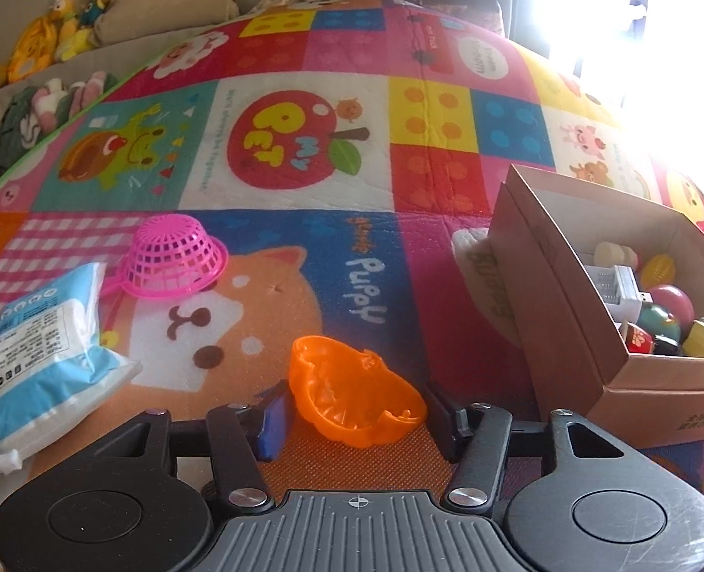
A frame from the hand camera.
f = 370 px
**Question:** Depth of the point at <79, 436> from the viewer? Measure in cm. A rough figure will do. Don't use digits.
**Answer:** thirteen centimetres

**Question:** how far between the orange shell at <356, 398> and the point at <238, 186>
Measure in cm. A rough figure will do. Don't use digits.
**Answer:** twenty-six centimetres

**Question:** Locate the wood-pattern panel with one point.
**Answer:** not in the image

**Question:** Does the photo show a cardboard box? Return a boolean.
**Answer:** true

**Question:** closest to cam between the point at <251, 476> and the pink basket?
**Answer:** the point at <251, 476>

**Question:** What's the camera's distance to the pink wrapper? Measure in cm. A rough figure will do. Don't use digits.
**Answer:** not in view

